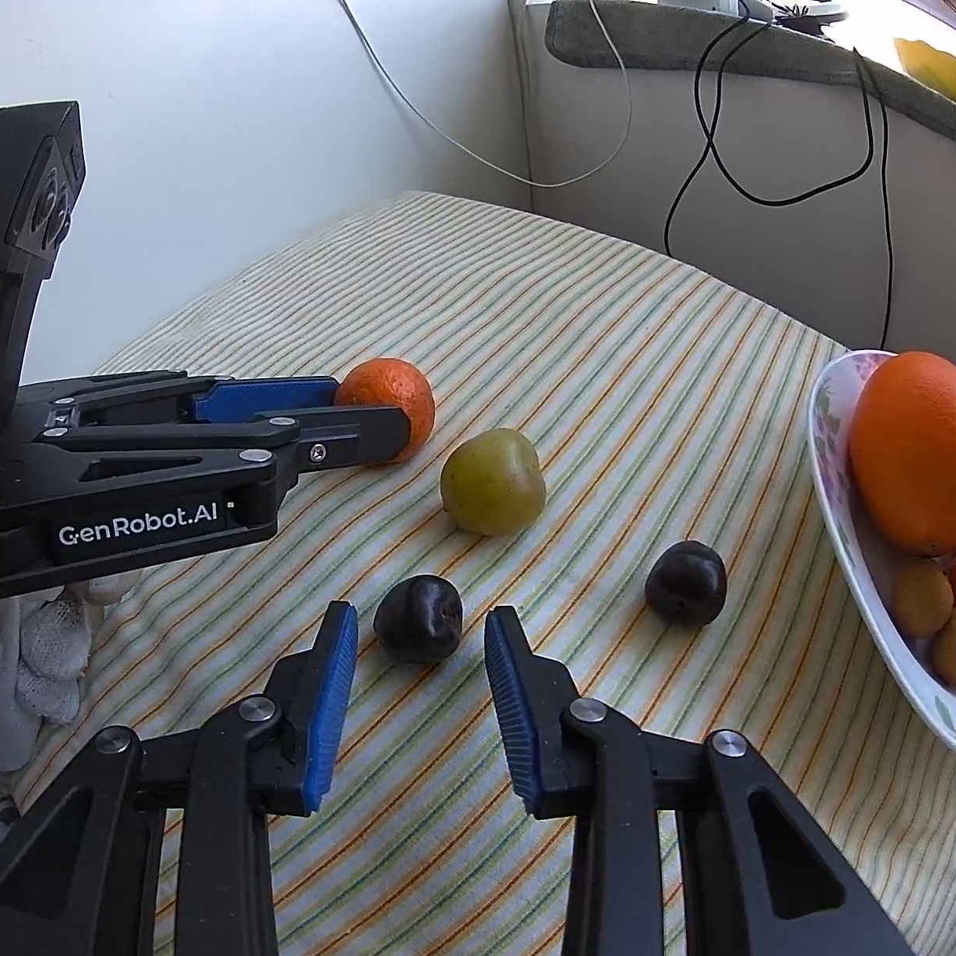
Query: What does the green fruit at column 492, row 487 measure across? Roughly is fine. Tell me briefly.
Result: 3 centimeters, roughly.
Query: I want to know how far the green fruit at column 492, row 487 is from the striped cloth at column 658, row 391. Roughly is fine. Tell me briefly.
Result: Roughly 10 centimeters.
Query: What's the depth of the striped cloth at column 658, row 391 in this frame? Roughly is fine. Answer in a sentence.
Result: The striped cloth at column 658, row 391 sits about 18 centimeters away.
